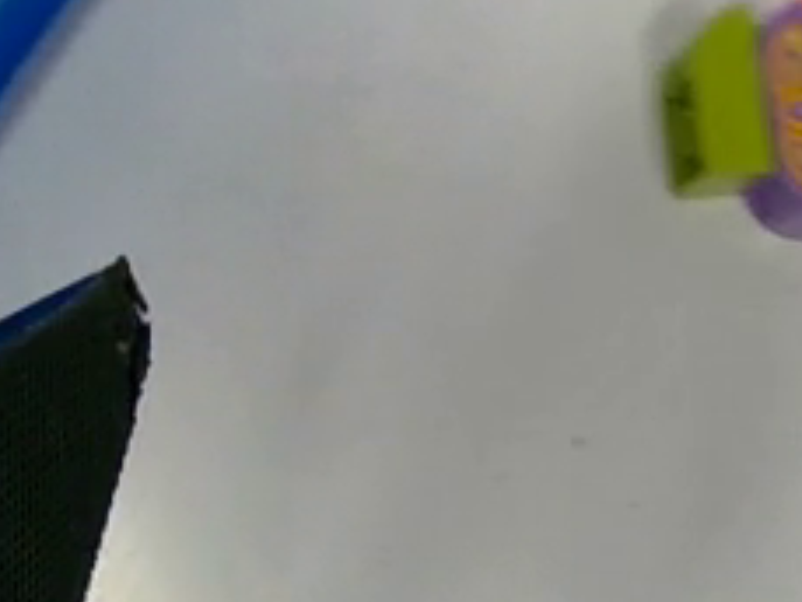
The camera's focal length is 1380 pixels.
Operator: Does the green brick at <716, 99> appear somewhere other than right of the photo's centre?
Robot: No
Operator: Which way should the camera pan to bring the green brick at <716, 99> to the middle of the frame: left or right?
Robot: Right
